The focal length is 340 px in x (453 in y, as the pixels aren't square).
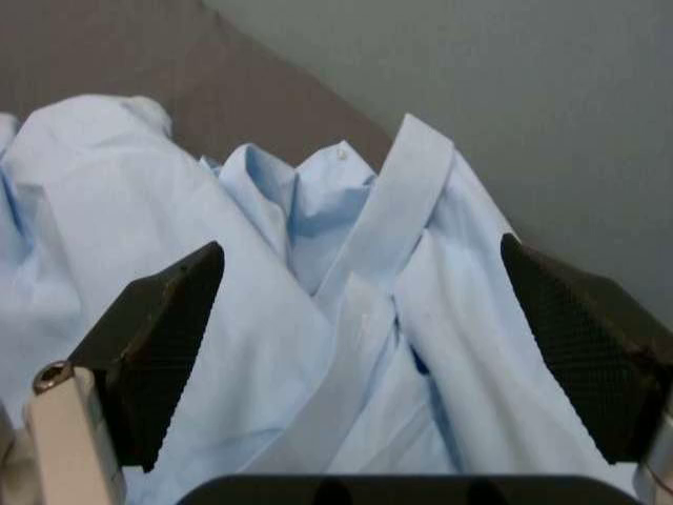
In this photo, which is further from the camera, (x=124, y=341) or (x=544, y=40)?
(x=544, y=40)

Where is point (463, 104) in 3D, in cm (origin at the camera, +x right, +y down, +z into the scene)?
(17.3, -15.0, 45.3)

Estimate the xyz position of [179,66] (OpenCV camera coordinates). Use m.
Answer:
(-0.194, -0.178, 0.428)

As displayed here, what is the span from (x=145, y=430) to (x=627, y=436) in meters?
0.106

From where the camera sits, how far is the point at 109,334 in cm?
7.7

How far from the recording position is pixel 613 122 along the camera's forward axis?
15.09 inches

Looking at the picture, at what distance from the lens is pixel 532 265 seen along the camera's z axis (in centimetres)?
10.5

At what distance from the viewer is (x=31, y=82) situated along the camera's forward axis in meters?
0.336

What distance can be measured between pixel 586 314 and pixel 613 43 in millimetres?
406

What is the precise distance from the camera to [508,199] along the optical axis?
1.537 ft

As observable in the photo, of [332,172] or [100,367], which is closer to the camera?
[100,367]

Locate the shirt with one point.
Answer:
(314,304)

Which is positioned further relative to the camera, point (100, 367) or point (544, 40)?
point (544, 40)

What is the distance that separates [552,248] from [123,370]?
20.55 inches

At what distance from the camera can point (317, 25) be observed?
0.514 meters

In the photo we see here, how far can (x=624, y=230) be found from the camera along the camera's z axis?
0.416 m

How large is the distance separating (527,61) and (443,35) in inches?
4.07

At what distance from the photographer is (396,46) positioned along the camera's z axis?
468 millimetres
